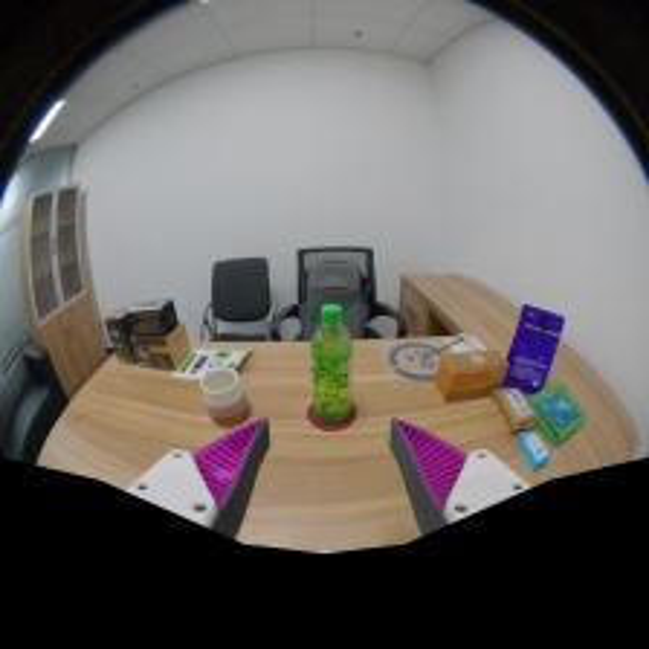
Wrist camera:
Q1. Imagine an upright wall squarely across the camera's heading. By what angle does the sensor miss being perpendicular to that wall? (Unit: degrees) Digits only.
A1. 65

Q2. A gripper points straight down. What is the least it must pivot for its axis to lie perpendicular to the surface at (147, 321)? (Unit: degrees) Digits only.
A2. 87

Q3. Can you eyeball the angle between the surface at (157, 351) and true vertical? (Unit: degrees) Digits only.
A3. 1

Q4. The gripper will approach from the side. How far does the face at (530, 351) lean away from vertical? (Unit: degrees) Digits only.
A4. 12

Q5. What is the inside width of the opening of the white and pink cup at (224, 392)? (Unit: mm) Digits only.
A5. 67

